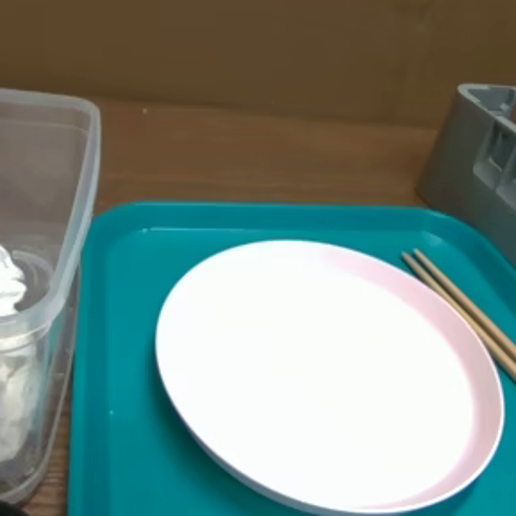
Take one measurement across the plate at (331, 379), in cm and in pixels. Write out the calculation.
Actual size ~ 18.0 cm
Edges: (166, 299), (489, 460)
Size in the image = sqrt((489 - 166)**2 + (460 - 299)**2) = 361 px
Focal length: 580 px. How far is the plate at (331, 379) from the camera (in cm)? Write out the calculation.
Distance = focal length * actual size / size in the image = 580 * 18.0 / 361 = 28.9 cm
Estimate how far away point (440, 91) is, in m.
0.662
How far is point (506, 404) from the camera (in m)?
0.328
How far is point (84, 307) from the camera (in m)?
0.319
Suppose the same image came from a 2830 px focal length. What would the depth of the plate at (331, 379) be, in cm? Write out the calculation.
Distance = focal length * actual size / size in the image = 2830 * 18.0 / 361 = 141.1 cm
